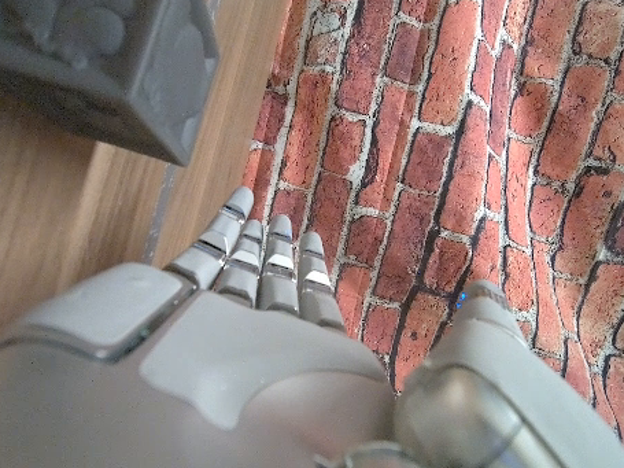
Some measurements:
What's the distance from my viewpoint to the spot at (69,33)? approximately 9.0 cm
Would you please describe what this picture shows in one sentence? A grey robotic hand reaches over a brick-patterned cloth lying on a wooden surface, with a dark grey object with a raised pattern at the upper left.
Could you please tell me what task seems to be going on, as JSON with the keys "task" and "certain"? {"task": "reaching towards or handling a patterned cloth", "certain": false}
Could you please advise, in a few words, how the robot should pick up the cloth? Pinch a fold and lift gently.
Which has the larger depth value, the block at (84,61) or the spot at (372,297)? the spot at (372,297)
